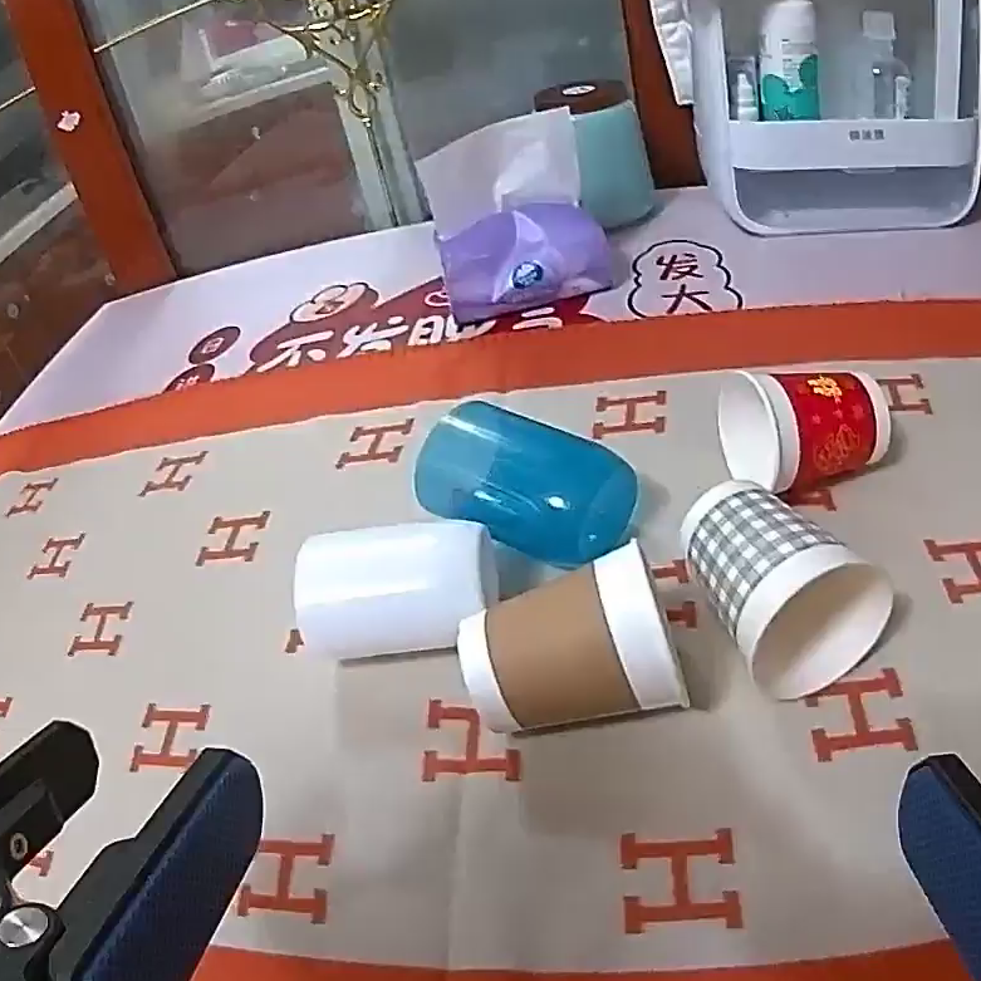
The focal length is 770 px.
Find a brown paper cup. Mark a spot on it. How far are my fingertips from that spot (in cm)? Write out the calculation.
Where the fingertips would meet: pixel (585, 763), depth ≈ 12.9 cm
Brown paper cup: pixel (584, 648), depth ≈ 31.1 cm
Ahead = object depth - fingertip depth = 31.1 - 12.9 = 18.2 cm
Right of the fingertips ≈ 0.1 cm
Down from the fingertips ≈ 0.3 cm
Total distance = √(ahead² + right² + down²) = √(18.2² + 0.1² + 0.3²) = 18.2 cm
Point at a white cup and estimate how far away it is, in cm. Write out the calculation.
Location: (382, 590)
Edges: (388, 526), (402, 654)
Apparent size = √((402 - 388)² + (654 - 526)²) = 129 px
Physical size ≈ 6.3 cm
Distance = focal length · physical size / apparent size = 770 · 6.3 / 129 = 37.6 cm
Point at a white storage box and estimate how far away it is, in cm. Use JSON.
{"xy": [843, 171], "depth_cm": 59.7}
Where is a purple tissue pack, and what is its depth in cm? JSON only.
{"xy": [521, 256], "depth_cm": 59.8}
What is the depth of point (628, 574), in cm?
31.2
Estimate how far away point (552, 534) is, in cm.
39.9
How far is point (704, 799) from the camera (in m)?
0.317
